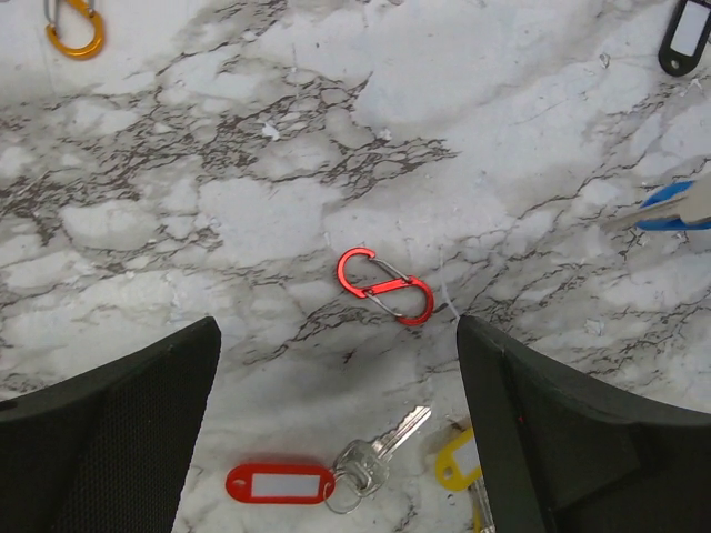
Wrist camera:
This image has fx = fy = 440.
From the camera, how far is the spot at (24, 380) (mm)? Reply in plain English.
It's about 186 millimetres away.

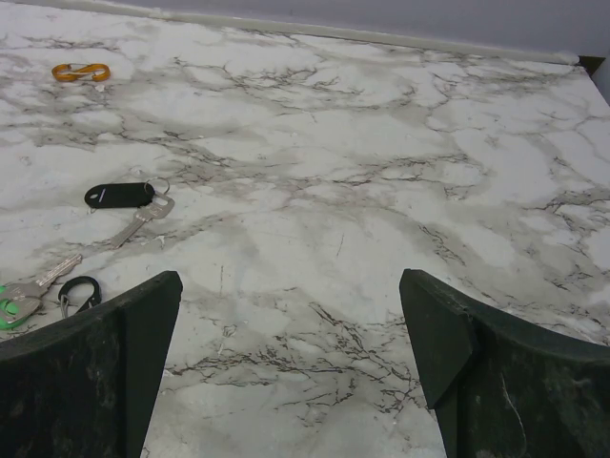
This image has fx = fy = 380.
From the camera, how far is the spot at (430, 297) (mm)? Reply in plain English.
It's about 118 millimetres away.

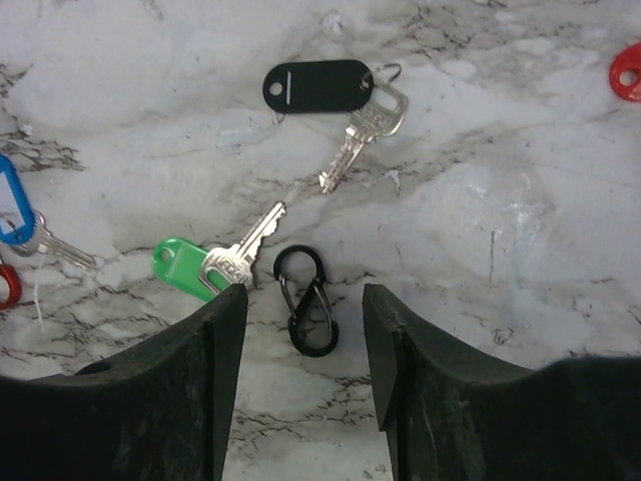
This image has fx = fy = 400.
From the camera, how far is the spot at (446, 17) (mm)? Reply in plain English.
It's about 163 millimetres away.

